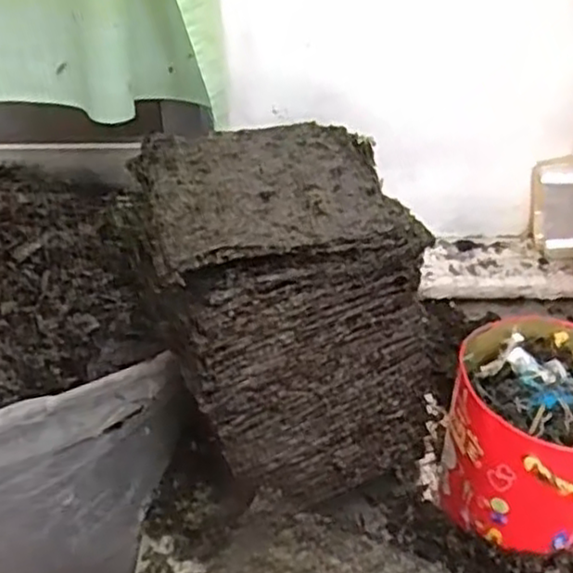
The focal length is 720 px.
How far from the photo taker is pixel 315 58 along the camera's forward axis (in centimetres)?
91.4

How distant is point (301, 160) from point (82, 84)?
37.9 cm

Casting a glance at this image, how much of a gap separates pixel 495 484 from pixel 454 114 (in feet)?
1.77

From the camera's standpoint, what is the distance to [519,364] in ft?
2.35

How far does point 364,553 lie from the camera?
60.8cm

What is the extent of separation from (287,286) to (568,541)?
38.8cm

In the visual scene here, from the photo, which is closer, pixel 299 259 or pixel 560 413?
pixel 299 259

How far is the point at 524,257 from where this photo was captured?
3.469 feet

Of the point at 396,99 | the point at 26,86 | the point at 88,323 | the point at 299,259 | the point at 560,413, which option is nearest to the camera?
the point at 299,259

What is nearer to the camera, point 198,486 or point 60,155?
point 198,486

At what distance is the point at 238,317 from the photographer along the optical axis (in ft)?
1.79

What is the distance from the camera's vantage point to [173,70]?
0.93m

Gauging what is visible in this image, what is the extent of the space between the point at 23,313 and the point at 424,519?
45.4cm

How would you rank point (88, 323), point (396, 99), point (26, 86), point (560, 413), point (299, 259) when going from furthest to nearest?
point (396, 99)
point (26, 86)
point (88, 323)
point (560, 413)
point (299, 259)

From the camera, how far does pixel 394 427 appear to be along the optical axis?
2.414 feet

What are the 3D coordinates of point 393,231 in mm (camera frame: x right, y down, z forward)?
(85, -44, 571)

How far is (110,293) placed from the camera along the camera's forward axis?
0.78 m

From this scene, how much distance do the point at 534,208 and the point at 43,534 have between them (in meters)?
0.77

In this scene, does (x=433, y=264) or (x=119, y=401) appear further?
(x=433, y=264)

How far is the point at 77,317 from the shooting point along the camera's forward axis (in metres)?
0.74

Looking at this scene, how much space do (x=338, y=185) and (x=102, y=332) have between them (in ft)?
1.01

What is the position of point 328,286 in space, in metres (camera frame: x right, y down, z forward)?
(0.034, -0.001, 0.570)

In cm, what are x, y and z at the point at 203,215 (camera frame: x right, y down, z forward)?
(-6.7, -5.7, 57.8)
